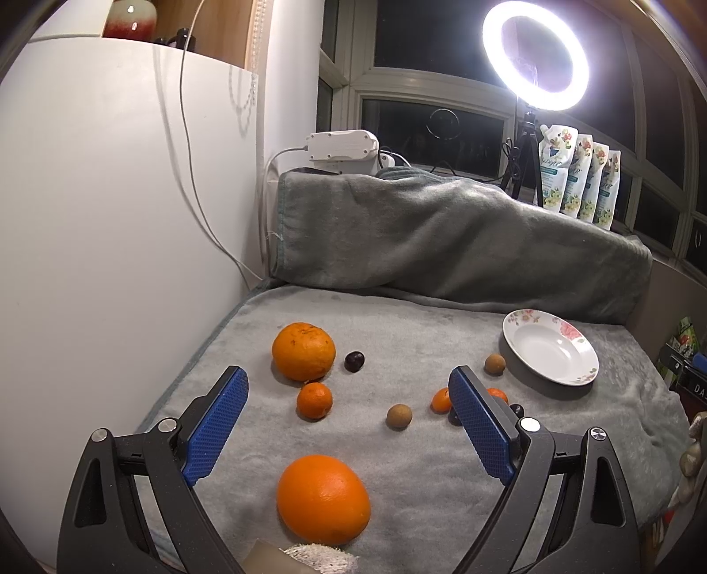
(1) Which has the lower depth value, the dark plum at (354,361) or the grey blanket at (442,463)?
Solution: The grey blanket is closer.
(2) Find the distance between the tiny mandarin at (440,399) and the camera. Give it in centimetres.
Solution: 26.1 cm, roughly.
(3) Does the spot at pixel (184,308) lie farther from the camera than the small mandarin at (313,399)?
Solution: Yep
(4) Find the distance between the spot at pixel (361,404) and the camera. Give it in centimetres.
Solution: It's 27.4 cm away.
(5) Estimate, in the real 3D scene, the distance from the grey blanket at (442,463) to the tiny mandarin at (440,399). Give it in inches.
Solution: About 2.8 in, straight-line.
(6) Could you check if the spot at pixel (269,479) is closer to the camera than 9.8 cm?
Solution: Nope
